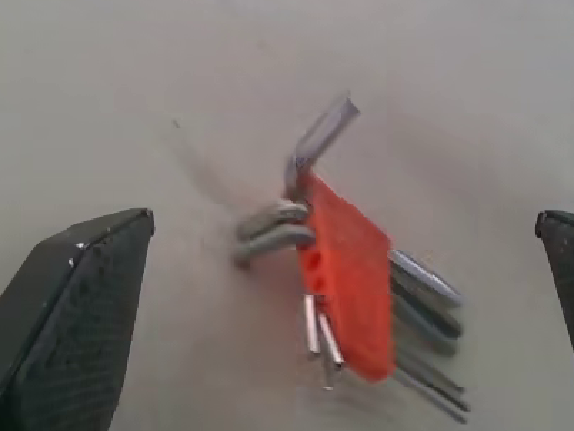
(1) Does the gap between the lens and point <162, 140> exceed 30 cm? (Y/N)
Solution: N
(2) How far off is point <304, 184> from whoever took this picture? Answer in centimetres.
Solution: Looks like 14.2 cm.
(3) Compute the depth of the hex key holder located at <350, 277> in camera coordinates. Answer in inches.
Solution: That's 4.6 in.
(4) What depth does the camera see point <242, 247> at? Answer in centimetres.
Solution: Maybe 13.1 cm.
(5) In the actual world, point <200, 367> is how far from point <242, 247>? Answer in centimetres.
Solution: Best guess: 3.4 cm.
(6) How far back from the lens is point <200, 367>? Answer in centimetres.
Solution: Roughly 10.5 cm from the viewpoint.
